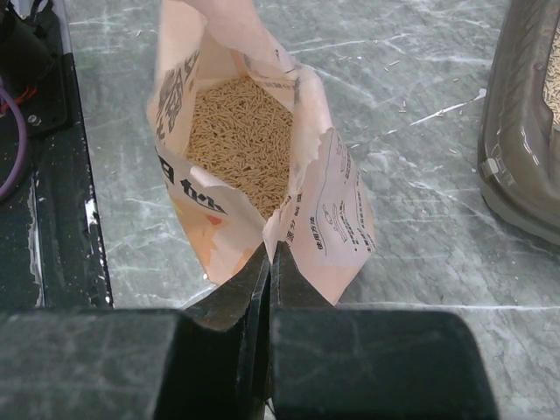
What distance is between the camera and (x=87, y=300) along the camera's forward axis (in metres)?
0.322

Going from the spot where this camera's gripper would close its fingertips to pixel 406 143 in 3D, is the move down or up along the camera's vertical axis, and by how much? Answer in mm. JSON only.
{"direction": "up", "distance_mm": 82}

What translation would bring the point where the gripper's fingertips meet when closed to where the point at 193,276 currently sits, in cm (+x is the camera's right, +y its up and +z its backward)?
(-8.1, -4.5, -17.0)

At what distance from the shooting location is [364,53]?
38.5 centimetres

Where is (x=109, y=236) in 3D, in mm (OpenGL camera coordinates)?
(-178, -29, -344)

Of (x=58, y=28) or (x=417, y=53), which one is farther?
(x=58, y=28)

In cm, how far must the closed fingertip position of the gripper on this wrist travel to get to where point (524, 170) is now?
19.8

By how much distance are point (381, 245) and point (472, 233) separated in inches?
3.20

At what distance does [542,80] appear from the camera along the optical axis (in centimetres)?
24.9

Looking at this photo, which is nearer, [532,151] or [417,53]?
[532,151]

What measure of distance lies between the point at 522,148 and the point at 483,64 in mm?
171

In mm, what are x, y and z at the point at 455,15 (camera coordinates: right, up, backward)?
(193, 221, -389)

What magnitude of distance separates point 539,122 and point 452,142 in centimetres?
9.6

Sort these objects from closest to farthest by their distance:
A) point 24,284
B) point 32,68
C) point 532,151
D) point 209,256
1. point 209,256
2. point 532,151
3. point 24,284
4. point 32,68

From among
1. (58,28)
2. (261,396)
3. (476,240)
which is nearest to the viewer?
(261,396)

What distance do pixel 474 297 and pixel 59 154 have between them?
0.447 metres

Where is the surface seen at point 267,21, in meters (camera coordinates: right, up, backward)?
(-0.024, 0.229, -0.419)

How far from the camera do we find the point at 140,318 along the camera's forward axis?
1.33 inches

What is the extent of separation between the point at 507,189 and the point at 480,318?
10.8 centimetres

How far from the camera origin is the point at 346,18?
1.334 ft

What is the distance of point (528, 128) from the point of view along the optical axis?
0.788 ft

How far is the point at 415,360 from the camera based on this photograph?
0.102 feet

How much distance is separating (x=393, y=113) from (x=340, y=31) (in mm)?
128

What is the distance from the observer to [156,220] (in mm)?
344

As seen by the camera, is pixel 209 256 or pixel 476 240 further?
pixel 476 240

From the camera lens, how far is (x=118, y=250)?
1.108 feet

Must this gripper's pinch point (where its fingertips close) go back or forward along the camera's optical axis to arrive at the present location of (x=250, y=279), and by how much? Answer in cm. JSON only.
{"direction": "back", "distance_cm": 4.7}
